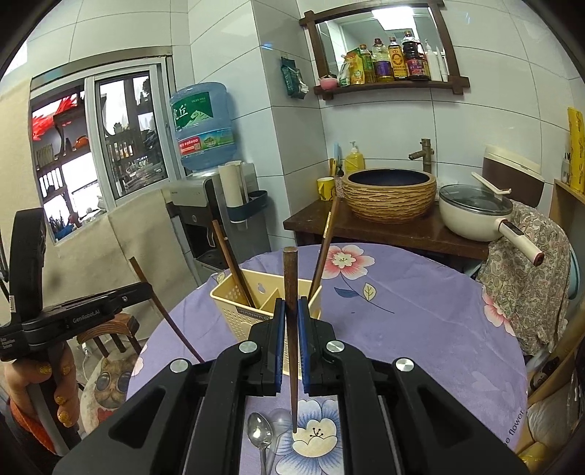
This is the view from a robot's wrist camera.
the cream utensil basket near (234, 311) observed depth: 11.1 inches
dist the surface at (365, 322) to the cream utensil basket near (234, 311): 9.8 inches
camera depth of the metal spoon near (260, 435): 8.7 inches
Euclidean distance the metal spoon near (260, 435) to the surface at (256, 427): 0.6 inches
